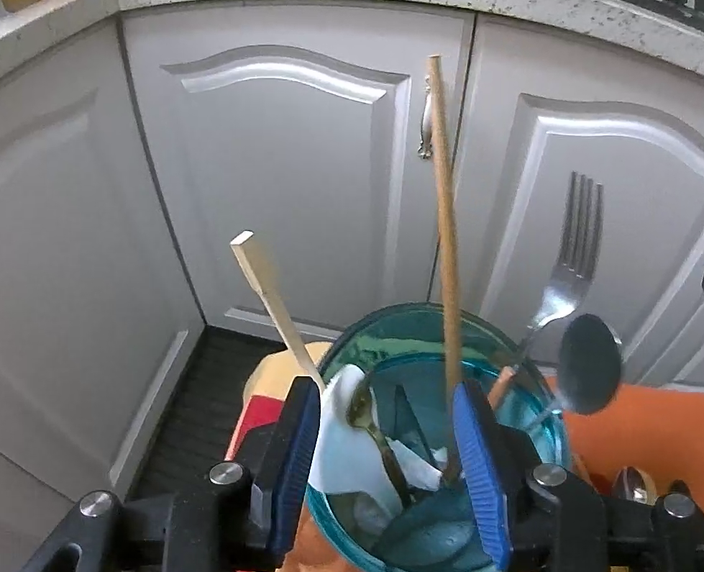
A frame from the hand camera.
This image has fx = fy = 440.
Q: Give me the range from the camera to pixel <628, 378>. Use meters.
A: That's 0.738 m.
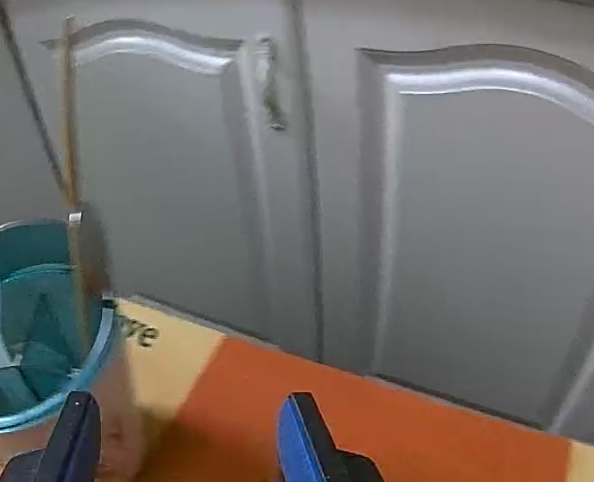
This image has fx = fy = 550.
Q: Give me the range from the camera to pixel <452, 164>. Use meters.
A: That's 0.547 m.
